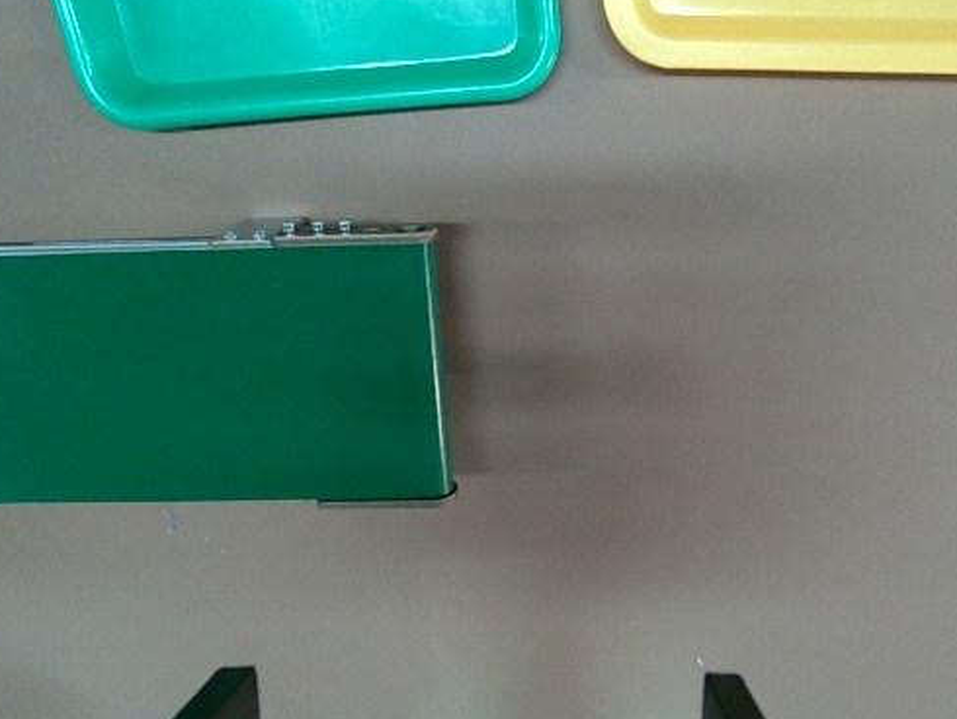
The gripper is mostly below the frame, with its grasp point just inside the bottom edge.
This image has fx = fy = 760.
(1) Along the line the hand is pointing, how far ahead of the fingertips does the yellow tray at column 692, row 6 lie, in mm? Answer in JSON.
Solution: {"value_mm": 256}
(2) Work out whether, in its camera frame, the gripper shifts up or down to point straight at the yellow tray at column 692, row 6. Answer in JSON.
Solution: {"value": "up"}
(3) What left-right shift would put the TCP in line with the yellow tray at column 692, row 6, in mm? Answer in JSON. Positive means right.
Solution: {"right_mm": 94}
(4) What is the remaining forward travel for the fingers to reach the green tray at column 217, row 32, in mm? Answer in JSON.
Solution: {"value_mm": 268}
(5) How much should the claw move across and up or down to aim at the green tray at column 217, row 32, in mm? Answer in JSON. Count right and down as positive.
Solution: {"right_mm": -158, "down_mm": -236}
